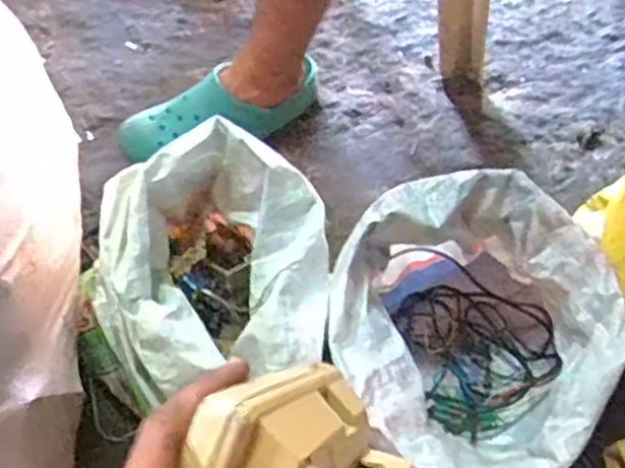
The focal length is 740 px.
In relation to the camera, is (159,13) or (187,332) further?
(159,13)

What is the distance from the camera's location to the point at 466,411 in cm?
79.4

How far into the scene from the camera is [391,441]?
0.640 m

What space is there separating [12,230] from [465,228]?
0.443m

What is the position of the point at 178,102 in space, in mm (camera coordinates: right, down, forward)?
(-180, -177, 1001)

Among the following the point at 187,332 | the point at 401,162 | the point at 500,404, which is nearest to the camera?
the point at 187,332

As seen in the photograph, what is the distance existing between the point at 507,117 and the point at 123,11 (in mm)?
649

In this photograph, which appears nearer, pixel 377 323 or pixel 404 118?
pixel 377 323

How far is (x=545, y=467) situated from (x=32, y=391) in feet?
1.560

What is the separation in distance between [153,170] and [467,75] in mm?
561

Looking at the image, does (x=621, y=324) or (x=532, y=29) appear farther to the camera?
(x=532, y=29)

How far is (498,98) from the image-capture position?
1092 millimetres

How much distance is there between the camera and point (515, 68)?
1.114 metres

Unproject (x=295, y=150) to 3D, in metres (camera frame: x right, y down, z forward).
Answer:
(-0.024, -0.115, 1.029)

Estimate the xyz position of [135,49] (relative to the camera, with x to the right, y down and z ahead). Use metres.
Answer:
(-0.282, -0.294, 1.192)

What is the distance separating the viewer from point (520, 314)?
0.847m

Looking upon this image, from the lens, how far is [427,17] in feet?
3.962

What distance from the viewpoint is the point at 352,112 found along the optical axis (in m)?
1.086

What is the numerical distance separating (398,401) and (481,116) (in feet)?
1.780

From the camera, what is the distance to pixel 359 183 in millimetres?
986

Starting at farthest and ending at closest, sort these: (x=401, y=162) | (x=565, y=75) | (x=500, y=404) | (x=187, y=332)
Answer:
(x=565, y=75) > (x=401, y=162) > (x=500, y=404) > (x=187, y=332)

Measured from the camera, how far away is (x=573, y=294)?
72.4 centimetres

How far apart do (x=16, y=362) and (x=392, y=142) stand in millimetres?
581
